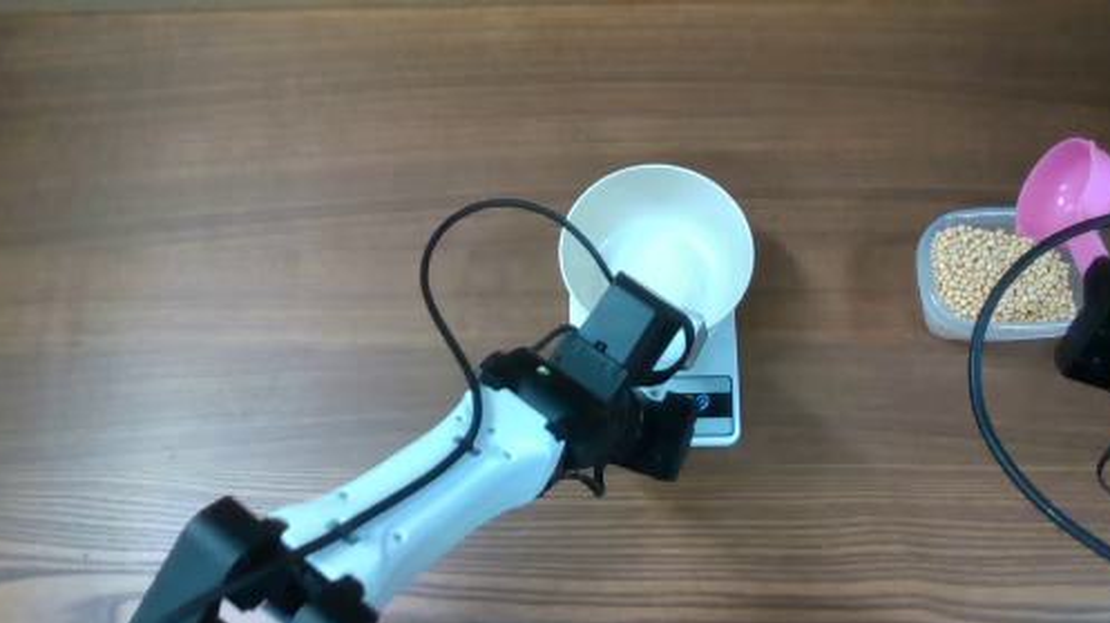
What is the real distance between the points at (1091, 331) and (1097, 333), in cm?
0.4
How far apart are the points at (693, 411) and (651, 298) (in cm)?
13.4
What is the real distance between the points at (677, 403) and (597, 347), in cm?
12.5
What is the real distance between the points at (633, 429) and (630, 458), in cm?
4.9
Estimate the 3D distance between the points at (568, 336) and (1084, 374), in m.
0.306
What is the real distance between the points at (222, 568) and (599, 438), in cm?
24.9
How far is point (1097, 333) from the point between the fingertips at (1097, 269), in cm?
10.8
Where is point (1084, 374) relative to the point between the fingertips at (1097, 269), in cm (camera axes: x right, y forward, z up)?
-4.2, -7.2, -6.9
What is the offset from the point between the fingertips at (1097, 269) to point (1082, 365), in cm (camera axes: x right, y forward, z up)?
-4.5, -7.6, -6.4
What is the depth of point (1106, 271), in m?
0.622
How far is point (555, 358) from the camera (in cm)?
65.9
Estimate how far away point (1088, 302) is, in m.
0.629
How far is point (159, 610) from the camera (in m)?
0.443
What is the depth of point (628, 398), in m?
0.715
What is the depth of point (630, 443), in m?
0.728
